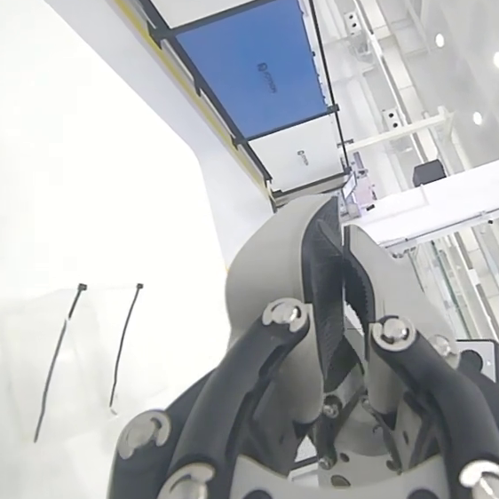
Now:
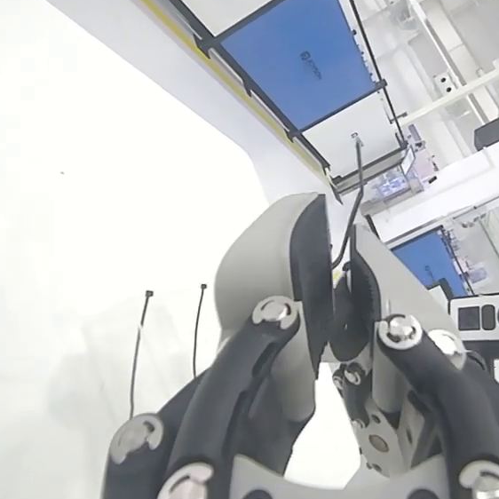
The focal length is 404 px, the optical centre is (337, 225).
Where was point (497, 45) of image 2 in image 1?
[442, 93]
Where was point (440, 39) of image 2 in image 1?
[393, 77]
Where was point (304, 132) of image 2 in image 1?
[251, 142]
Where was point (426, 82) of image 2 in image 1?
[375, 114]
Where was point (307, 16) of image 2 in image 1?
[270, 29]
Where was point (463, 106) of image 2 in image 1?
[406, 142]
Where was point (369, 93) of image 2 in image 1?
[321, 115]
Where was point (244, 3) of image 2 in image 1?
[207, 4]
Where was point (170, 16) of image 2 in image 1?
out of view
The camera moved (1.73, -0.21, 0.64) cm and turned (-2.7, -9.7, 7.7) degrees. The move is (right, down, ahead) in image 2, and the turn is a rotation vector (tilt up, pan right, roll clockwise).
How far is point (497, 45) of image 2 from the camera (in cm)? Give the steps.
Match in image 1: (442, 93)
Lens distortion: small
With the camera's turn undone = (442, 93) rotated by (2.7, 9.7, -7.7) degrees = (500, 44)
Parallax in x = 500 − 497 = 3 px, too small to triangulate
Estimated depth ≈ 478.3 cm
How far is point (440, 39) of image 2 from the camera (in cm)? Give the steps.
Match in image 1: (393, 77)
Lens distortion: small
With the camera's turn undone = (393, 77) rotated by (2.7, 9.7, -7.7) degrees = (443, 38)
Parallax in x = 443 − 440 = 3 px, too small to triangulate
Estimated depth ≈ 503.3 cm
